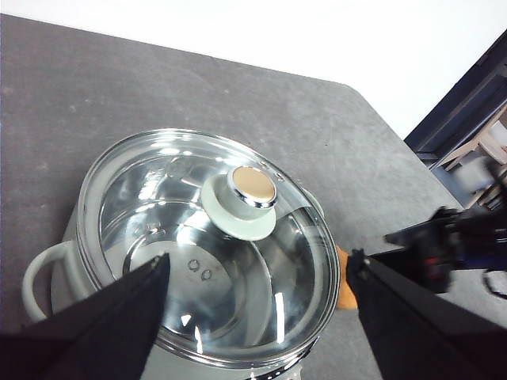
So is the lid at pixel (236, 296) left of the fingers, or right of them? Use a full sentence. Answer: Compared with the jaws, the lid is off to the left.
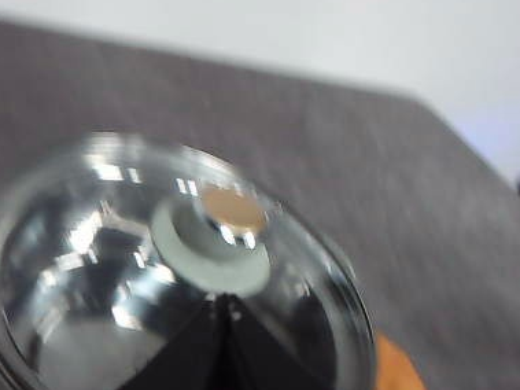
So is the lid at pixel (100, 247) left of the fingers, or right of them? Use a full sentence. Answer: Compared with the jaws, the lid is off to the left.
